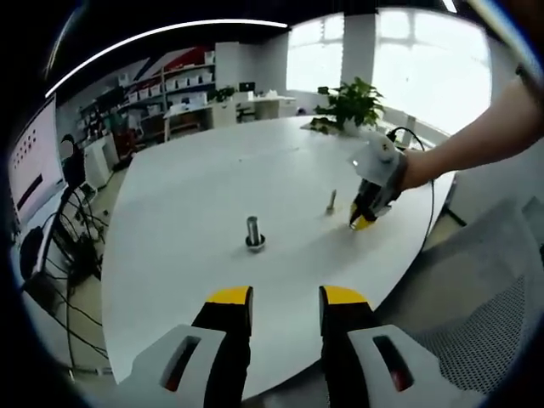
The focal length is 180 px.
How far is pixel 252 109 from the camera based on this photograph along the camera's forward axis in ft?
12.753

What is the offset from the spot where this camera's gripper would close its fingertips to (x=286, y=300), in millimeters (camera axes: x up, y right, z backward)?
(-91, 8, -124)

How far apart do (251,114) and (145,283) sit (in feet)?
14.590

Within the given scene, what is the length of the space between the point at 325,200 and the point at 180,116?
5.055 meters

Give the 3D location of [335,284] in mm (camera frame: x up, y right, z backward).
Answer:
(-126, 85, -269)

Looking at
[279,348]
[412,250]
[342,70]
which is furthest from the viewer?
[342,70]

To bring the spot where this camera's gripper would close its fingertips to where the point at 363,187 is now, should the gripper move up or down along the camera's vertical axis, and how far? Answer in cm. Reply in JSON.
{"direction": "up", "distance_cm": 9.0}

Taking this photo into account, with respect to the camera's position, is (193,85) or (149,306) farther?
(193,85)

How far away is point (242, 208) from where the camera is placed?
0.414 m

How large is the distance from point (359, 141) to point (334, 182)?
54.0 cm

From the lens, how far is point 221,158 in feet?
2.110

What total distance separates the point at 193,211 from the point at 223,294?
1.192 ft

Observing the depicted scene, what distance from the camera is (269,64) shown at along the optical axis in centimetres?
375.9

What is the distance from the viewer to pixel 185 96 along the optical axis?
3.768m

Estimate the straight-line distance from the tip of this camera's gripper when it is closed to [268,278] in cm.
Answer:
16.9

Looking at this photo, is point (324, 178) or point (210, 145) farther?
point (210, 145)

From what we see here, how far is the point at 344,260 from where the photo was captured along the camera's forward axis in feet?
1.003

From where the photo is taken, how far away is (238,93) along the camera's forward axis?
2.634 metres

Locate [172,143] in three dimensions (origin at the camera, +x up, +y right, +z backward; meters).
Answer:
(0.375, -0.650, -0.859)

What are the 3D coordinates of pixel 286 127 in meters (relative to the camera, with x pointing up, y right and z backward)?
(0.493, 0.016, -1.032)

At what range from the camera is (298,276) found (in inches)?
11.07

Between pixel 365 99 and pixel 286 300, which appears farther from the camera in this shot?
pixel 365 99

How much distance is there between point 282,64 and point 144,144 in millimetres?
3979

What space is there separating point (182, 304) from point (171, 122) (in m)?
5.174

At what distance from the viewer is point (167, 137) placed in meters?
2.496

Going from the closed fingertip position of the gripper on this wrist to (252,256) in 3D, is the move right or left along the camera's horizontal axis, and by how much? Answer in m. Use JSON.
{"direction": "left", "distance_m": 0.052}

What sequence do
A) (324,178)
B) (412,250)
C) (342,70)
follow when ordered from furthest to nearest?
(342,70) > (324,178) > (412,250)
